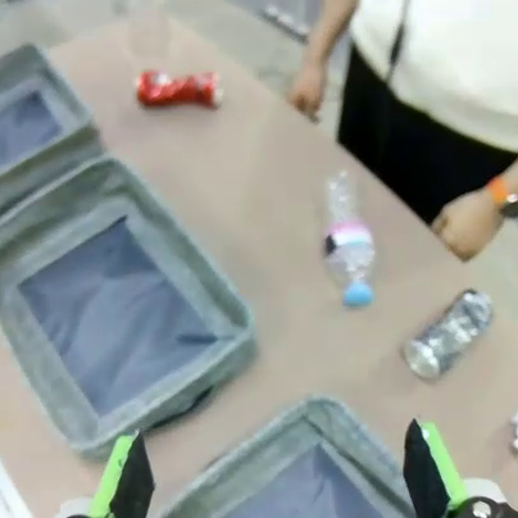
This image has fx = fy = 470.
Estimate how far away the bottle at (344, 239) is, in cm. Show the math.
Real size ≈ 5.4 cm
Edges: (326, 239), (372, 239)
Size in the image = 372 - 326 = 46 px
Depth = focal length × real size / size in the image = 470 × 5.4 / 46 = 55.2 cm
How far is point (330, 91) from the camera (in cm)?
207.0
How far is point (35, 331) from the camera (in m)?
0.501
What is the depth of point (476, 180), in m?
0.664
